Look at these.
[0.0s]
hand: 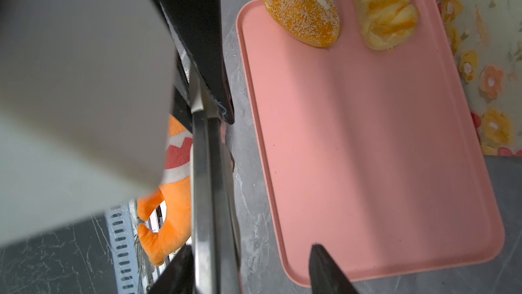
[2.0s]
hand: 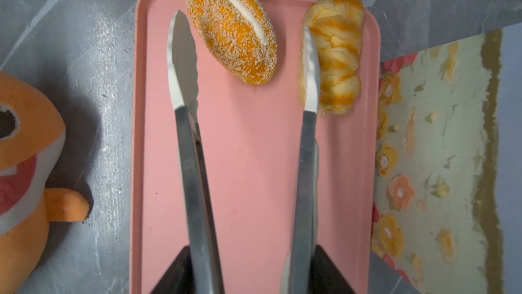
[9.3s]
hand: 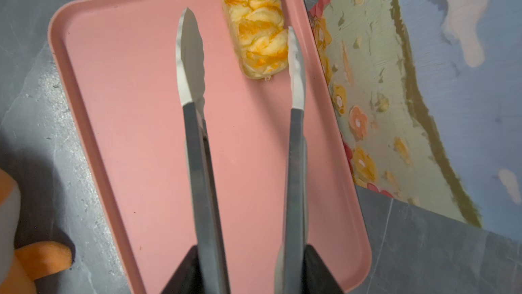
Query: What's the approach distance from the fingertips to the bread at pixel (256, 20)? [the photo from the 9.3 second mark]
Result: About 185 mm.
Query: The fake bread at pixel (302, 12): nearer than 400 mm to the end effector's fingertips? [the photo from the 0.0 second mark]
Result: yes
